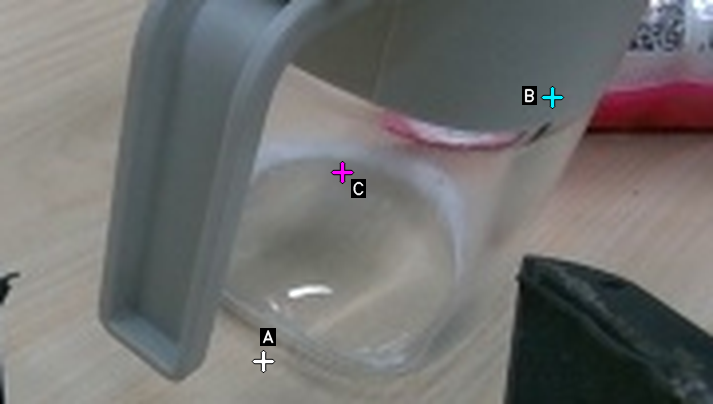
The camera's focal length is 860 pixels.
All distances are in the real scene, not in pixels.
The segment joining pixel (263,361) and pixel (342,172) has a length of 3.0 inches.
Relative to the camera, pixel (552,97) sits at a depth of 5.9 inches.
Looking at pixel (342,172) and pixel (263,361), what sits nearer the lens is pixel (263,361).
